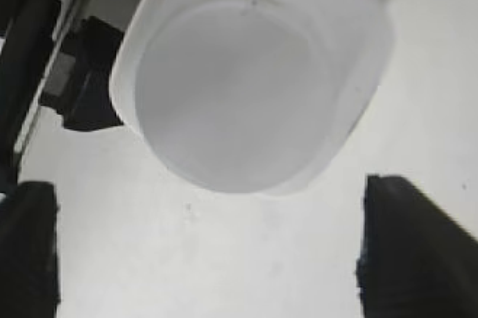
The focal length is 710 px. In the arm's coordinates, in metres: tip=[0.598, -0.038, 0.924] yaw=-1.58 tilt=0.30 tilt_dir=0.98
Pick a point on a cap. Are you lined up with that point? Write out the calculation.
Cap: at (230, 87)
Spot straight below the gripper: (230, 194)
Offset right in the image: about 0.000 m
Offset up in the image: about 0.021 m
Image right, in the arm's axes = (cos(yaw), sin(yaw)) = (cos(-1.58), sin(-1.58)) = (-0.009, -1.000)
Image up, in the arm's axes = (-sin(yaw), cos(yaw)) = (1.000, -0.009)
Move = offset right * image right + offset up * image up = 0.000 * (-0.009, -1.000) + 0.021 * (1.000, -0.009) = (0.021, 0.000) m
New position = tip + move = (0.598, -0.038) + (0.021, 0.000) = (0.619, -0.038) m
Distance to move = sqrt(0.021^2 + 0.000^2) = 0.021 m
Lined up (within 0.02 m)? 0.021 >= 0.02, so no
